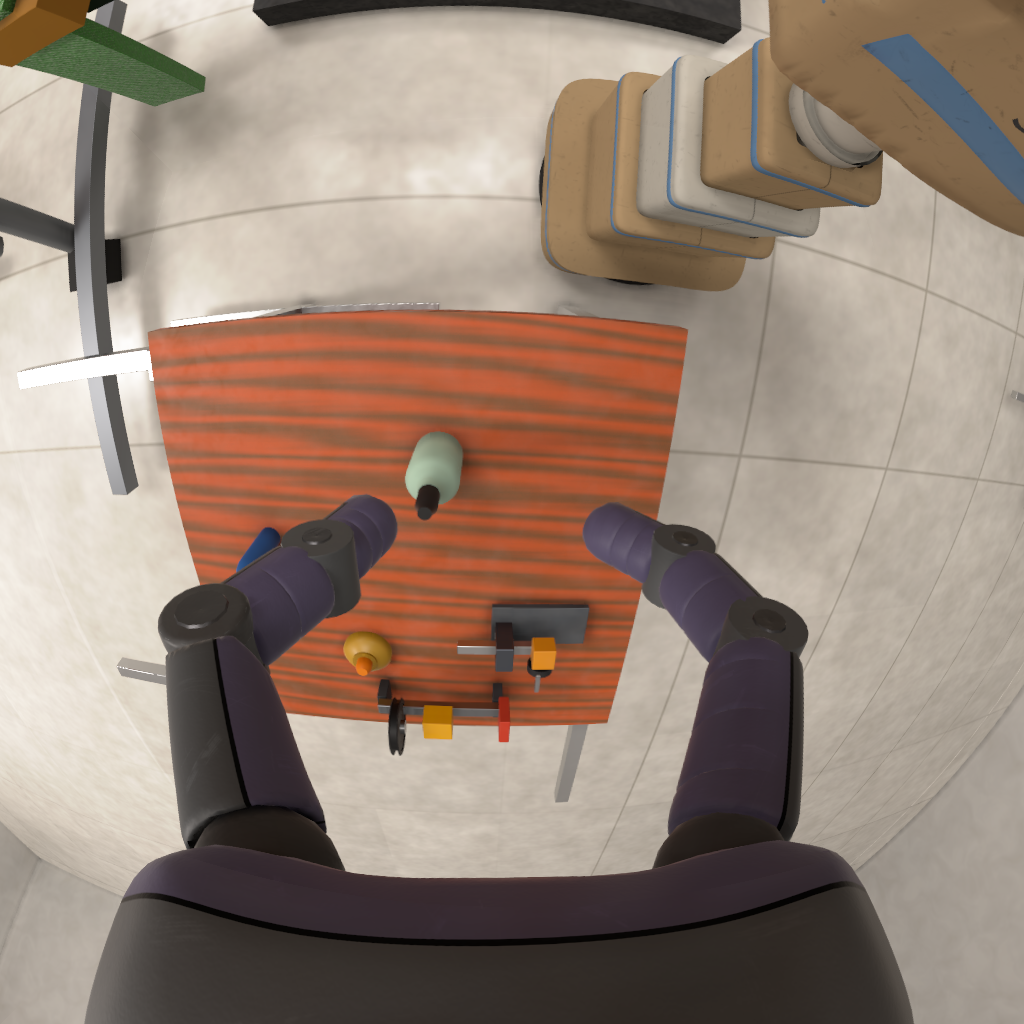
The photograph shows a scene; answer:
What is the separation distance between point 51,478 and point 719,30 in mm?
2730

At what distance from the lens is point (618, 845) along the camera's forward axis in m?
2.742

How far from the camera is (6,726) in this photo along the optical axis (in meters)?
2.245

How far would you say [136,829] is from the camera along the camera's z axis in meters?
2.806

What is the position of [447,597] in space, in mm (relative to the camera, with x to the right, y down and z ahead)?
(-105, 139, 807)

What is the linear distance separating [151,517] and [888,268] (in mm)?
2726

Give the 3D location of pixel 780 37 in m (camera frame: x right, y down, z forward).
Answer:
(0.168, -0.296, 0.180)

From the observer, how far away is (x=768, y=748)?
0.060m

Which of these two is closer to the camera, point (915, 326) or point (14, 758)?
point (915, 326)

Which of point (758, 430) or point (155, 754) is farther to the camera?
point (155, 754)

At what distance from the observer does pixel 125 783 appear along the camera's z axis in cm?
242.1

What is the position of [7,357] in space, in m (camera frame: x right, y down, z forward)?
(-1.934, -0.592, 1.162)

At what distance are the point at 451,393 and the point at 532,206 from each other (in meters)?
0.828

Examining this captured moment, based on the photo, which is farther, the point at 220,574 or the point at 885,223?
the point at 885,223

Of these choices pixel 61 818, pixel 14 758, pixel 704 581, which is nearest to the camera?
pixel 704 581

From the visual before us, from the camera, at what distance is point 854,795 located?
113.02 inches

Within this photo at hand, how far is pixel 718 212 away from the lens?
0.598 meters

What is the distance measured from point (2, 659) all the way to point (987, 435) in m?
5.466

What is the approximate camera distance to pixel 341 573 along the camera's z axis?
10.7cm

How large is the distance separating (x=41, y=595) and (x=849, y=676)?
13.420ft

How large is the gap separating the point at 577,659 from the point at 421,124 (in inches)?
52.76

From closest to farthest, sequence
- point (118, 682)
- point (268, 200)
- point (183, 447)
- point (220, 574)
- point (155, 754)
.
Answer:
point (183, 447) < point (220, 574) < point (268, 200) < point (118, 682) < point (155, 754)

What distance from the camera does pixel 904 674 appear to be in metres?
2.173
